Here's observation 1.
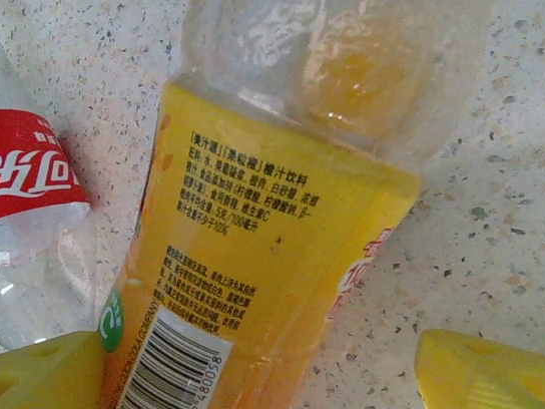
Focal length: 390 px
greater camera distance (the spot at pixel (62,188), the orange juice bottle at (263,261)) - the spot at pixel (62,188)
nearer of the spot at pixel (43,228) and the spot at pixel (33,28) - the spot at pixel (43,228)
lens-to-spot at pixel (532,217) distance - 10 cm
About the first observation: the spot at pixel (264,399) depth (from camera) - 8 cm
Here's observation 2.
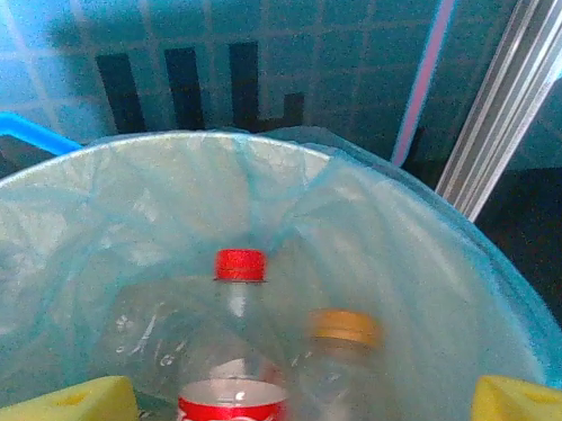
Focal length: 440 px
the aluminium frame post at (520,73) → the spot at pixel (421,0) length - 11 cm
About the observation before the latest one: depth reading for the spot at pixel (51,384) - 7 cm
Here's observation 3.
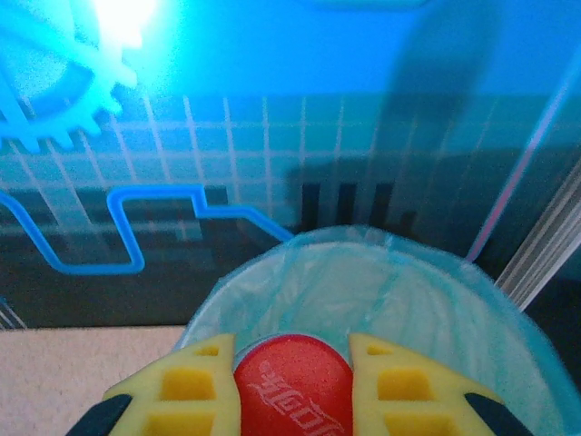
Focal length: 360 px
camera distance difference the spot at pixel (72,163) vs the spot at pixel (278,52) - 7 cm
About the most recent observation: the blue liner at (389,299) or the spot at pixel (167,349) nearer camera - the blue liner at (389,299)
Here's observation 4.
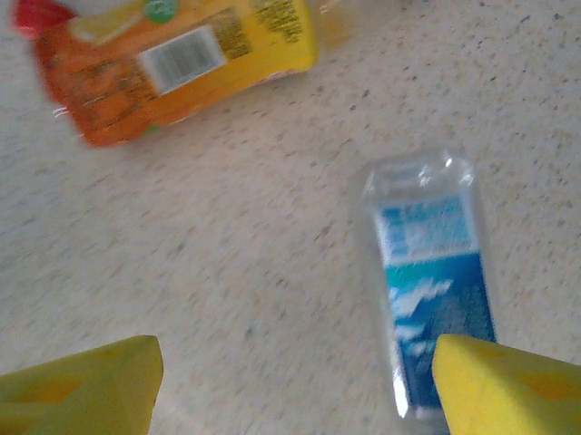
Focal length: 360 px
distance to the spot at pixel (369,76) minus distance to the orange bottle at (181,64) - 5 cm
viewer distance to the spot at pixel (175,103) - 17 cm
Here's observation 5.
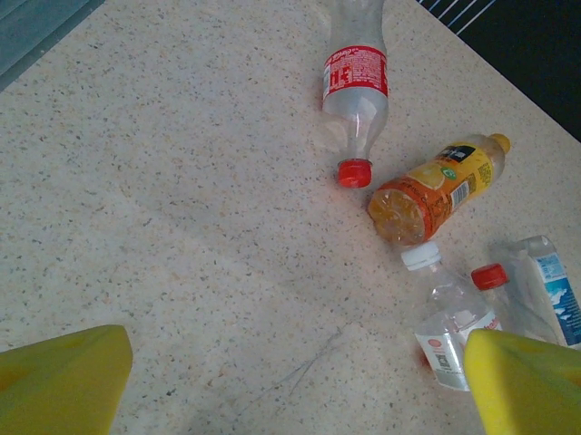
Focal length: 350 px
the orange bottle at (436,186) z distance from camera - 31 cm
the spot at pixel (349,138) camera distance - 33 cm
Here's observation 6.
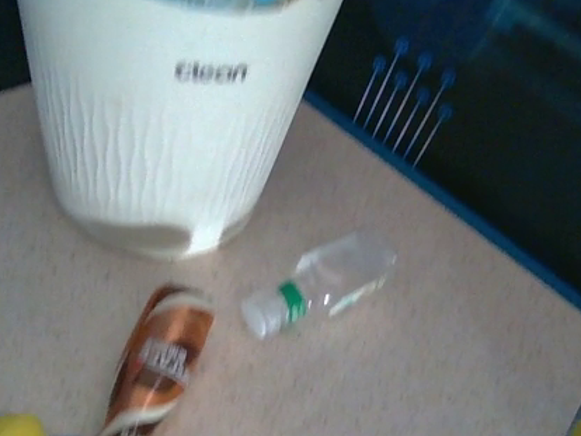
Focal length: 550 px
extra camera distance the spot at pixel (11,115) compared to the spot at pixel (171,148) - 20 cm
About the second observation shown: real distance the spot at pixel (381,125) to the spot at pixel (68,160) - 27 cm
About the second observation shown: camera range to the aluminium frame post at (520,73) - 35 cm
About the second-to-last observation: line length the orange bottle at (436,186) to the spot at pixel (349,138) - 9 cm
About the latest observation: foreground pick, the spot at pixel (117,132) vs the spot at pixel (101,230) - the spot at pixel (117,132)
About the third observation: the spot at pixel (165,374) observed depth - 7 cm
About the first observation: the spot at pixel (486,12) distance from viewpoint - 10 cm
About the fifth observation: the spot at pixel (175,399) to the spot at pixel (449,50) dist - 54 cm
